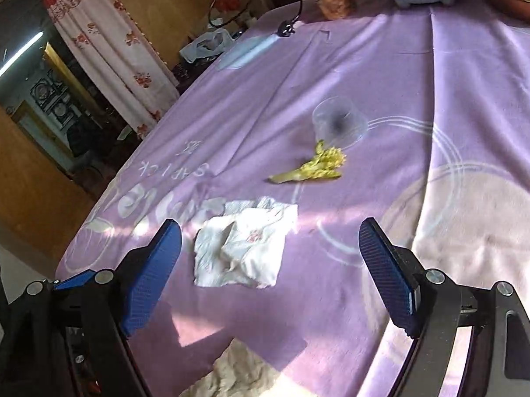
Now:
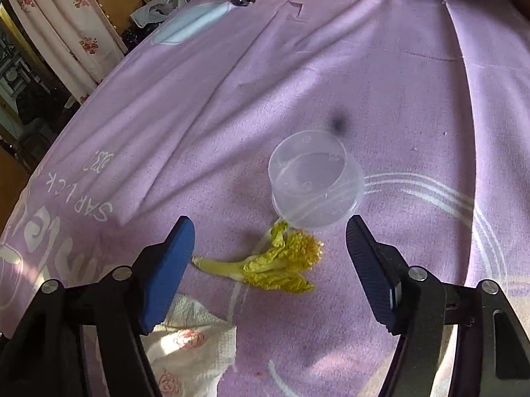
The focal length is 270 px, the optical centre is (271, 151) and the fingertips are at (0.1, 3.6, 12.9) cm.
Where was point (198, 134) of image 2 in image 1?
[266, 117]
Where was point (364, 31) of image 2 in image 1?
[372, 43]
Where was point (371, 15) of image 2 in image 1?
[377, 32]
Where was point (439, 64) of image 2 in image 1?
[419, 56]
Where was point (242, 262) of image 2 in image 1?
[299, 167]
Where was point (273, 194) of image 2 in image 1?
[316, 136]
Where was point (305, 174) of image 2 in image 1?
[334, 125]
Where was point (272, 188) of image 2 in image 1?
[316, 134]
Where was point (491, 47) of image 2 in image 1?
[460, 39]
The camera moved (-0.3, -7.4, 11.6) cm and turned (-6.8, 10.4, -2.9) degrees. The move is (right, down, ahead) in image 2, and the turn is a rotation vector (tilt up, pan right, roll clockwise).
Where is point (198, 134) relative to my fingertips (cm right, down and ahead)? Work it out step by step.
Same point in image 1: (266, 117)
Lens distortion: small
Corrected for the turn = (266, 117) rotated by (6.8, -10.4, 2.9) degrees = (218, 81)
Parallax in y = 81 - 134 = -53 px
Pixels from centre = 81 - 151 = -70 px
Depth = (focal length * move down - pixels from centre * move ahead) / parallax = (270 * (-7.4) - (-70) * 11.6) / (-53) = (-1998 - (-812)) / (-53) = -1186 / (-53) = 22.4 cm
Right of the camera ~ -6.3 cm
Down from the camera ~ -1.4 cm
From the fingertips = (right, down, depth) - fingertips = (-6.3, -1.4, 22.4) - (0.1, 3.6, 12.9) = (-6.4, -5.0, 9.5) cm
Between the fingers? no
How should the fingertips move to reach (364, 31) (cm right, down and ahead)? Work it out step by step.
Same point in image 1: (372, 43)
Lens distortion: too large to triangulate
Depth ~ 25.0 cm
Right of the camera ~ 9.7 cm
Down from the camera ~ -12.6 cm
From the fingertips = (right, down, depth) - fingertips = (9.7, -12.6, 25.0) - (0.1, 3.6, 12.9) = (9.6, -16.2, 12.1) cm
Between the fingers? no
